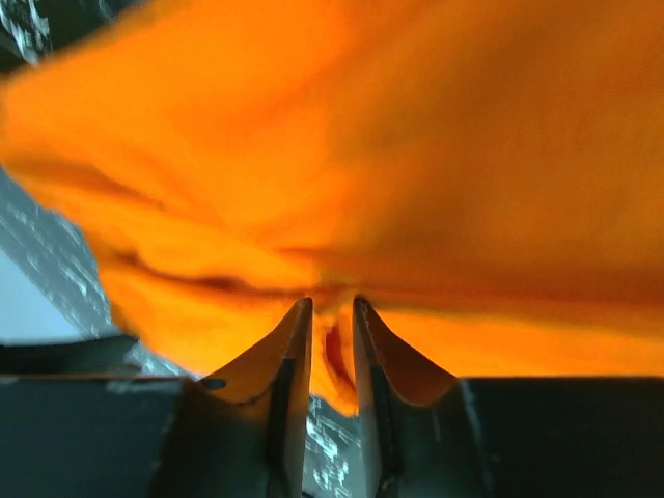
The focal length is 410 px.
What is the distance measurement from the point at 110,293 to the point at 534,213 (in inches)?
10.23

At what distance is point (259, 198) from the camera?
0.141 meters

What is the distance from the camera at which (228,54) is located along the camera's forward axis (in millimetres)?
114

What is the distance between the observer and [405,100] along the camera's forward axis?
0.095 metres

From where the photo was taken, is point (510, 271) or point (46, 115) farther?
point (46, 115)

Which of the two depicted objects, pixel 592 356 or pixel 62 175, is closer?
pixel 592 356

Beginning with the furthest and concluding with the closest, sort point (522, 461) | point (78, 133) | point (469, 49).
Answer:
point (78, 133) > point (469, 49) > point (522, 461)

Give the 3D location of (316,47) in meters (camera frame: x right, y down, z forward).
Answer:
(-0.005, -0.051, 0.099)

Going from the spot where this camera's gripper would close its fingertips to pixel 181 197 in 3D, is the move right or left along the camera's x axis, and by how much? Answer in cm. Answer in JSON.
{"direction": "left", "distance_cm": 6.4}

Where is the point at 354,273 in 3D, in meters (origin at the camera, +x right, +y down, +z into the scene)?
(0.006, 0.007, 0.144)

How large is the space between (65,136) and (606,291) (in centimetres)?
22.4

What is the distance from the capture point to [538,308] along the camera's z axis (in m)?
0.111

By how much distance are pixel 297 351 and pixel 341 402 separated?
0.387 ft

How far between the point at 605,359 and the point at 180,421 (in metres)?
0.117

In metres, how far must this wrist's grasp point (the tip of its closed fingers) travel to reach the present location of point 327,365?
0.045

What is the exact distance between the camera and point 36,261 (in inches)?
19.41

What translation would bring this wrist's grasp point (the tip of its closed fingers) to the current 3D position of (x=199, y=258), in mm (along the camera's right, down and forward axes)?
(-65, -17, 49)

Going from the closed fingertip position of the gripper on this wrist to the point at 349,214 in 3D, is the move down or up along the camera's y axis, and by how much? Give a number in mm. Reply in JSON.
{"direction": "up", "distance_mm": 32}

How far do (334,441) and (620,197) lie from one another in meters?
0.268

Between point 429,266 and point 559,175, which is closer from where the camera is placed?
point 559,175

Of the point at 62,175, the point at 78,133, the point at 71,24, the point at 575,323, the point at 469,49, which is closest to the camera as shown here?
the point at 469,49

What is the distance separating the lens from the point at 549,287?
107 mm

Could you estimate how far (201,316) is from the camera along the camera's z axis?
0.226 metres

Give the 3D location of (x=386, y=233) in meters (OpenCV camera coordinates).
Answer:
(0.016, -0.006, 0.127)

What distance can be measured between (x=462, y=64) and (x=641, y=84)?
0.105 ft

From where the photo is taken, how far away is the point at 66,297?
0.530 meters

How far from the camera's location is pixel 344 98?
10.2 centimetres
